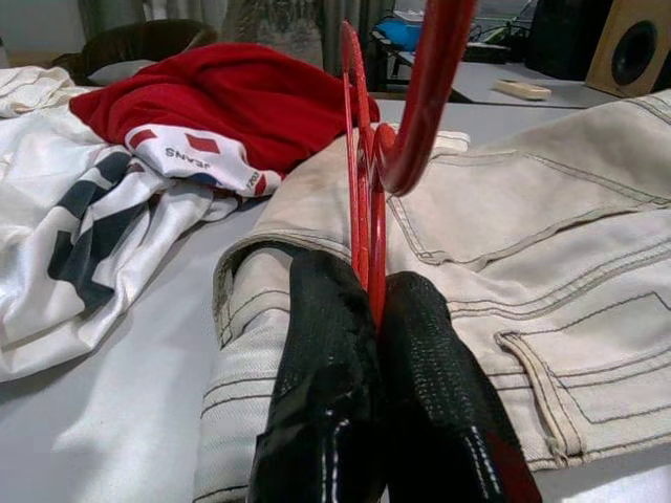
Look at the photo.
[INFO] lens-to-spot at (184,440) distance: 17 centimeters
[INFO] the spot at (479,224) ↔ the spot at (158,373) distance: 21 centimeters
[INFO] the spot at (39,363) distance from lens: 18 centimeters
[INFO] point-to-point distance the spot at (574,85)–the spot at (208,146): 99 centimeters
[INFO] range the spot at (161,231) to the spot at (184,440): 14 centimeters
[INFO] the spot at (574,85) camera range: 99 centimeters
